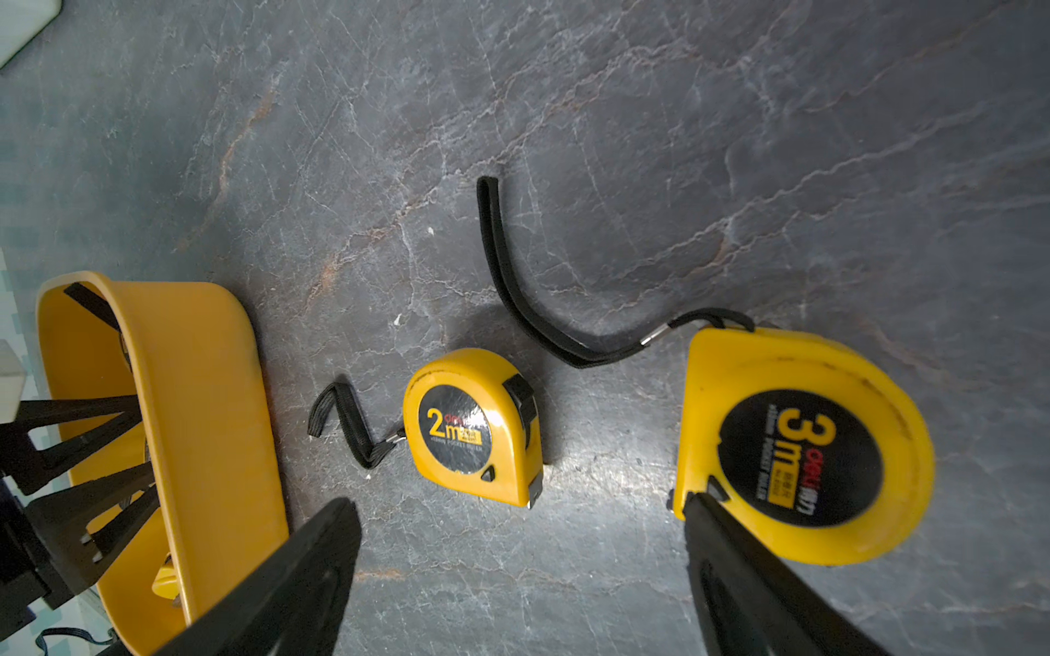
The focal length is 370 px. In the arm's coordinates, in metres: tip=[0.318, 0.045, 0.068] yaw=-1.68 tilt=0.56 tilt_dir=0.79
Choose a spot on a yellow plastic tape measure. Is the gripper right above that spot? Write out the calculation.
Yellow plastic tape measure: at (807, 445)
Spot straight below the gripper: (587, 431)
Gap right in the picture ~ 0.065 m
Gap up in the picture ~ 0.019 m, ignoring height (the point only appears below the landing spot because of the viewpoint)
Picture right, in the arm's axes = (cos(yaw), sin(yaw)) = (cos(-1.68), sin(-1.68)) = (-0.109, -0.994)
Picture up, in the arm's axes = (-sin(yaw), cos(yaw)) = (0.994, -0.109)
Move = gap right * picture right + gap up * picture up = 0.065 * (-0.109, -0.994) + 0.019 * (0.994, -0.109) = (0.012, -0.067) m
Goal = tip + move = (0.318, 0.045) + (0.012, -0.067) = (0.330, -0.022) m
Distance to move = sqrt(0.012**2 + (-0.067)**2) = 0.068 m
Lined up (within 0.02 m)? 0.068 >= 0.02, so no
